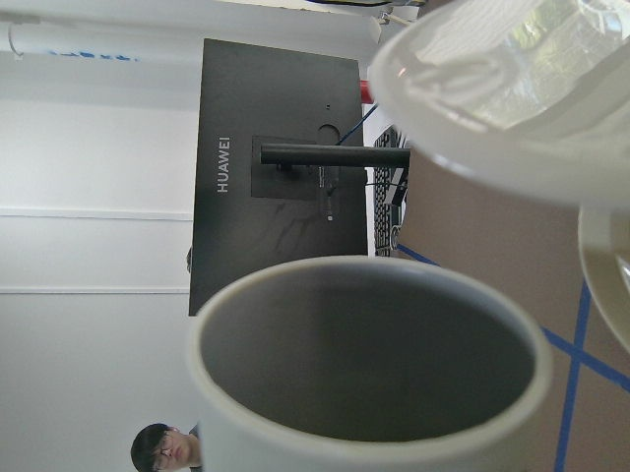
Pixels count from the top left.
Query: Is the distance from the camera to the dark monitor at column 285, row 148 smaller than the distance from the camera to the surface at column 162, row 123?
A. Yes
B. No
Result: A
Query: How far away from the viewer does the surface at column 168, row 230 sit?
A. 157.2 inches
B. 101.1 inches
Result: B
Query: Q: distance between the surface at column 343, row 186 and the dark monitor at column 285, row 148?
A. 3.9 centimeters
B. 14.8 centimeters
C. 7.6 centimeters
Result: B
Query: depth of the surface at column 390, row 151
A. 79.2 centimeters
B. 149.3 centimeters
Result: A
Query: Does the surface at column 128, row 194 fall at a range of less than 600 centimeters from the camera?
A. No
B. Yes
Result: B
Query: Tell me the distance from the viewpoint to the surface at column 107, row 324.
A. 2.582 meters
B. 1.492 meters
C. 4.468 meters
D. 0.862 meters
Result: A
